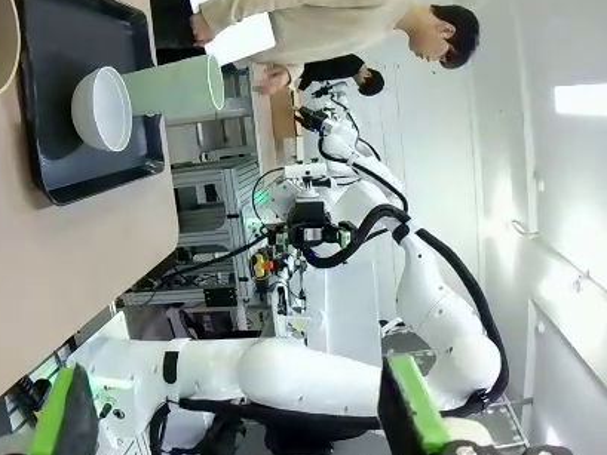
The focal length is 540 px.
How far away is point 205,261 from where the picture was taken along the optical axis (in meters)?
2.62

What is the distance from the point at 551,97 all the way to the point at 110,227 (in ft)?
12.72

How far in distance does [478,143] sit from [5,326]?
583.2cm

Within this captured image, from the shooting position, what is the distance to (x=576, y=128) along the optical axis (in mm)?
3386

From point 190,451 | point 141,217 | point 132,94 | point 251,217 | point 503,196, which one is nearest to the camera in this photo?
point 132,94

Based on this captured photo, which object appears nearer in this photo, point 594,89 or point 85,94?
point 85,94

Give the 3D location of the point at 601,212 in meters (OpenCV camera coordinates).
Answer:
(1.911, -0.086, 3.094)

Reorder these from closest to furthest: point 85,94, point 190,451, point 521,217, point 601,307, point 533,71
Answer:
point 85,94 < point 190,451 < point 601,307 < point 533,71 < point 521,217

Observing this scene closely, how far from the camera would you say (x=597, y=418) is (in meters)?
3.12

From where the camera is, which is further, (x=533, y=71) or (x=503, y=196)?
(x=503, y=196)

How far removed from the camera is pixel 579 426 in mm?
3392

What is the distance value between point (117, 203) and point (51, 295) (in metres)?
0.24

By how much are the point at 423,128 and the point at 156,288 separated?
413.8 centimetres

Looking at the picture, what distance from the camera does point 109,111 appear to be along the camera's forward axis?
66.5cm

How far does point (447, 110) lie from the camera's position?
574.5cm

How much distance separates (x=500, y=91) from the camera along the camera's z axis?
5.04 metres

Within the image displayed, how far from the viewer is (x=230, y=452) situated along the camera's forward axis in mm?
2339

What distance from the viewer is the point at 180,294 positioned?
2.48 meters

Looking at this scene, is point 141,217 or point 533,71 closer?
point 141,217

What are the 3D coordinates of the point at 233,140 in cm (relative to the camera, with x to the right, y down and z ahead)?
(-61.7, -77.9, 472.4)

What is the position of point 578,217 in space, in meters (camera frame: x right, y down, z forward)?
(1.938, -0.065, 3.473)

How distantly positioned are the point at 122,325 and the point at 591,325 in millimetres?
3223

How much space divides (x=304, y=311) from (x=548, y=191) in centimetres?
244.8
